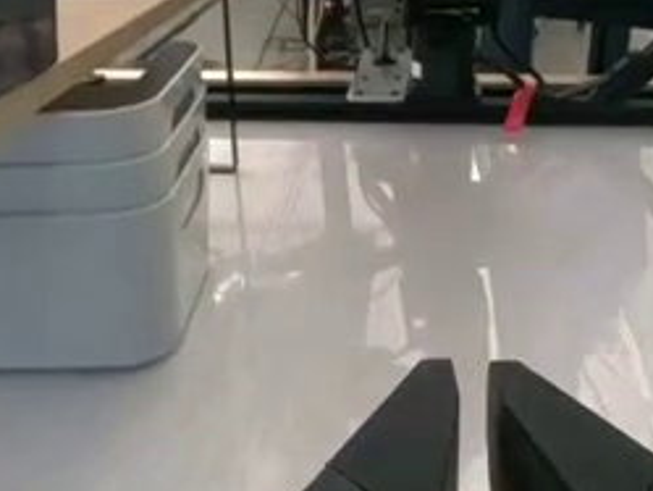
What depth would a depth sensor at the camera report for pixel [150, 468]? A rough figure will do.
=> 317 mm
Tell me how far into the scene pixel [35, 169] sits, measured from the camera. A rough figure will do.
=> 370 mm
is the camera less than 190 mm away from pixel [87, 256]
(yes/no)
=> no
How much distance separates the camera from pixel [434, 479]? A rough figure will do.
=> 71 mm
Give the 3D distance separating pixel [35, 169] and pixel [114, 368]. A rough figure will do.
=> 92 mm
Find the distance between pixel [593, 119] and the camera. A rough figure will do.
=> 612 mm
